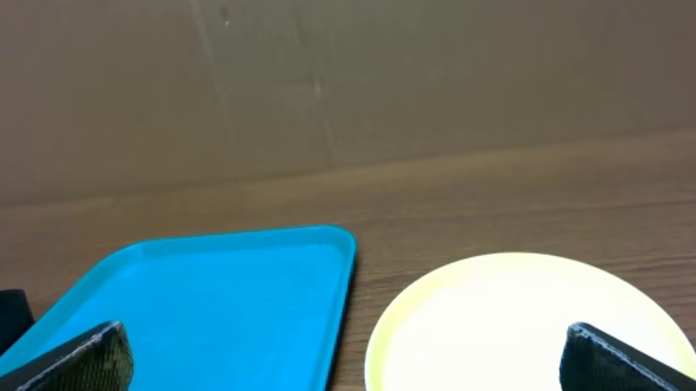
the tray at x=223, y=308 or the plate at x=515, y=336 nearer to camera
the plate

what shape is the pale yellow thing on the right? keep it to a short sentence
it's round.

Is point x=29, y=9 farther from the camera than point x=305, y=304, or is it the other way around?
point x=29, y=9

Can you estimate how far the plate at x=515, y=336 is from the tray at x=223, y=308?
approx. 24.8 centimeters

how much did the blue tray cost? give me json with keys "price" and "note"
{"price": null, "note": "can't tell the price from a photo"}

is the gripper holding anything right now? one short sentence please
no, there's nothing between its fingers.

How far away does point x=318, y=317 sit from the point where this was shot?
approx. 37.5 centimeters

